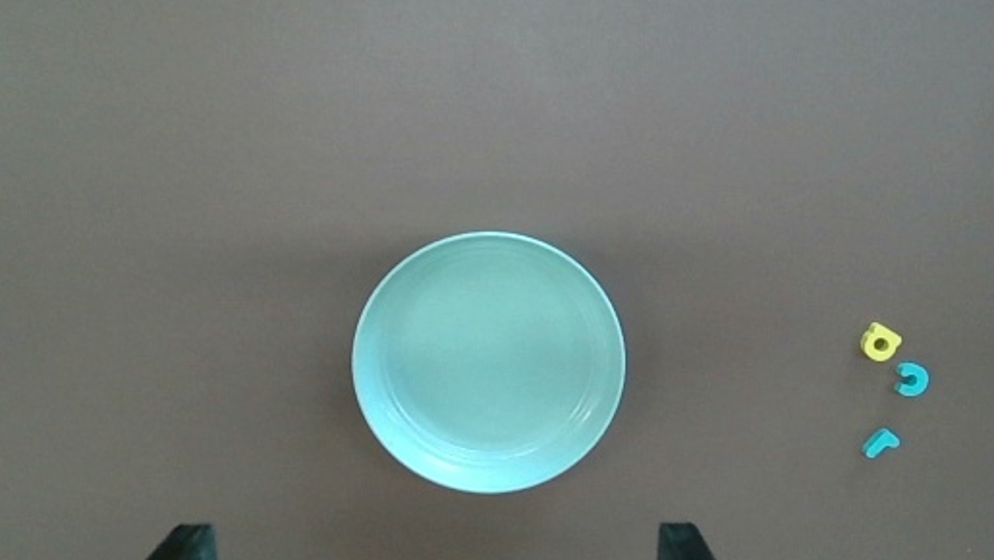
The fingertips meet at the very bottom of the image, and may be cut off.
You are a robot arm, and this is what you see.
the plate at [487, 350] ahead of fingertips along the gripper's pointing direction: 40 cm.
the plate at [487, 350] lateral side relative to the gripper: Right.
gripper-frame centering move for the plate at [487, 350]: Right: 1 cm, then down: 4 cm.
